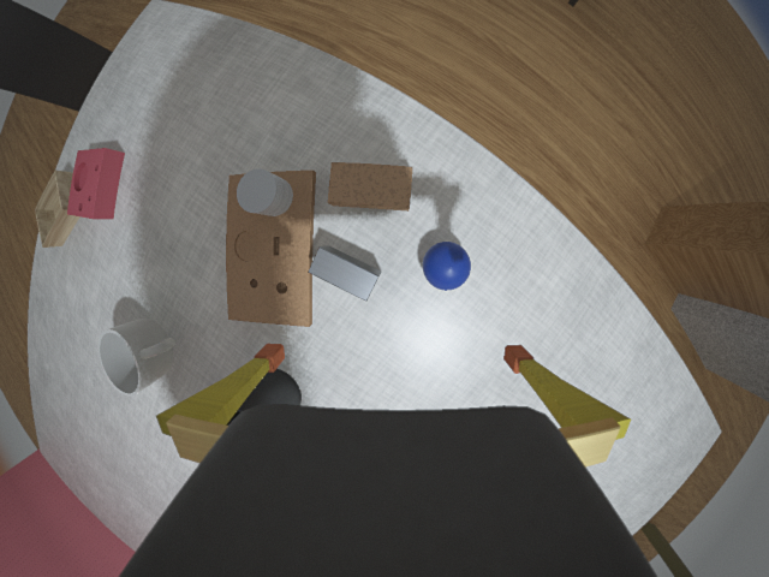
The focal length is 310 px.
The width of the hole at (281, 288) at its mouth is 1.1 cm.
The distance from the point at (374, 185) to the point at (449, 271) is 8.9 cm.
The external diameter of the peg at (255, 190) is 3.5 cm.
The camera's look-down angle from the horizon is 81°.
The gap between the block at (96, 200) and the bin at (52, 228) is 0.7 cm.
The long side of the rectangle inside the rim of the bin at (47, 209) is 8.1 cm.
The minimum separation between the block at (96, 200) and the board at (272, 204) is 18.4 cm.
